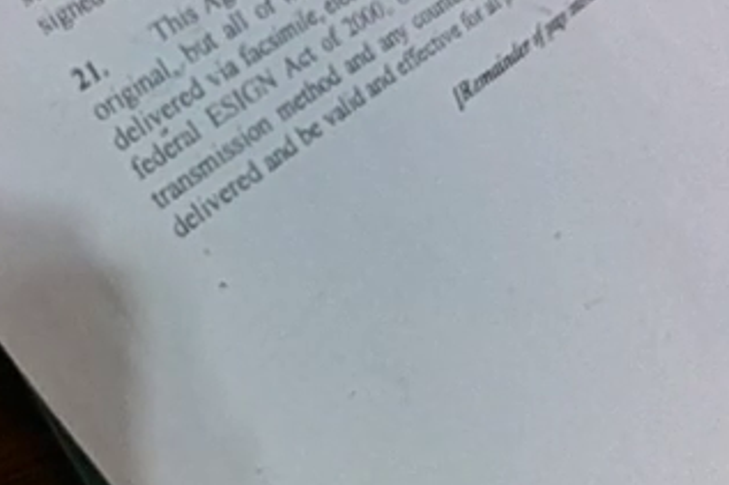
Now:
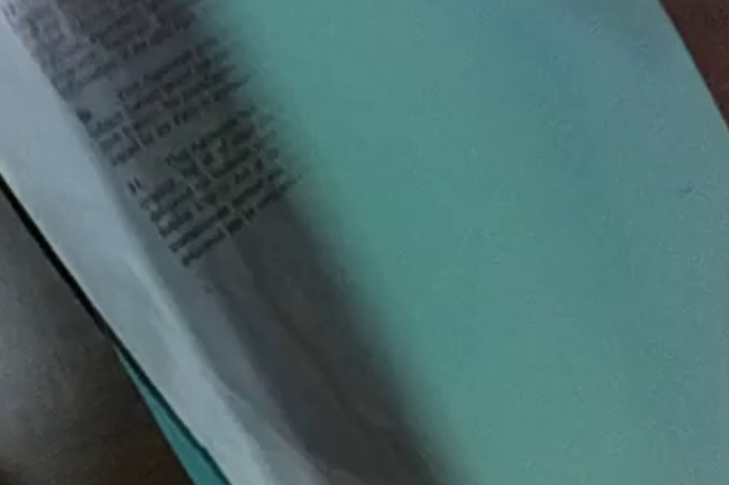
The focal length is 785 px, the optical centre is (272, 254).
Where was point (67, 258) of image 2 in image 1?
out of view
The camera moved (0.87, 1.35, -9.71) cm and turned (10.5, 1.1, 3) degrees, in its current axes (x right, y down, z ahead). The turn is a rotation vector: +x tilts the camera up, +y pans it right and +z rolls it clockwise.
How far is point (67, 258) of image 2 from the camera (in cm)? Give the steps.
Match in image 1: out of view, so can't triangulate
Depth: about 18.1 cm
